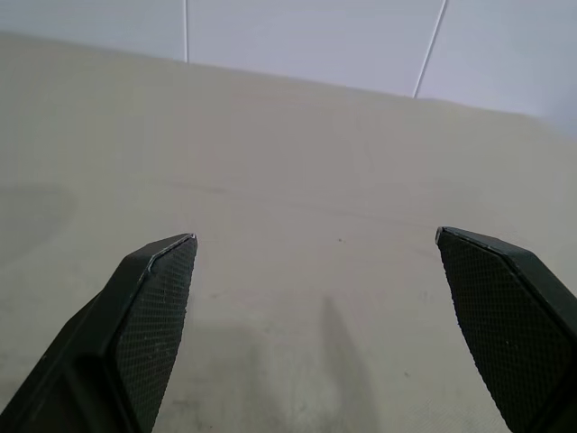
Along the camera's viewing axis, pixel 148,387 is 6.9 centimeters out.
Along the camera's viewing axis, pixel 530,416 is 6.5 centimeters out.
Along the camera's viewing axis, pixel 191,43 is 56.4 centimeters out.
Along the camera's viewing axis, pixel 528,380 is 6.6 centimeters out.
Along the camera's viewing axis, pixel 155,252 is 7.8 centimeters out.
